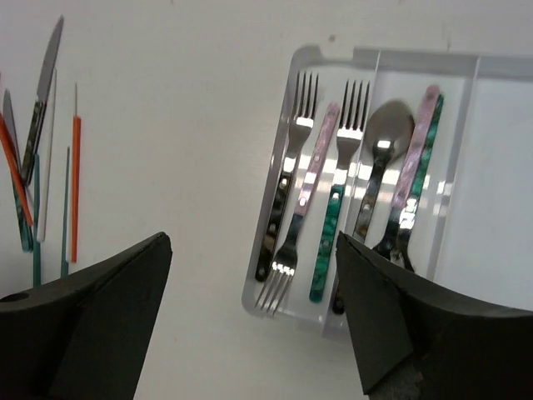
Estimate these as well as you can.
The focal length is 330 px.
The axial distance from the jaws to the white tray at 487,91 is 18 cm.
Distance from the claw tips to the mottled teal riveted handle at 337,189 is estimated at 19 cm.
Looking down the gripper's axis, the fingertips are behind the fork at 304,107 by 21 cm.
Lining my fingers up with the white tray takes a sideways move of 21 cm right.
The fork at 304,107 lies to the gripper's right.
